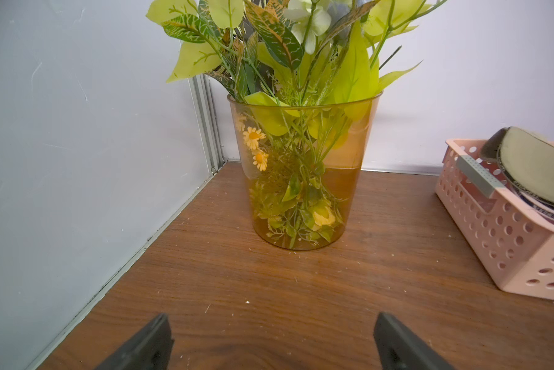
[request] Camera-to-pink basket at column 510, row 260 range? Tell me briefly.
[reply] I'd say 20.1 centimeters.
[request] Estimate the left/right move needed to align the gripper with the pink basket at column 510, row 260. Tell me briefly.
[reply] 23.6 centimeters right, roughly.
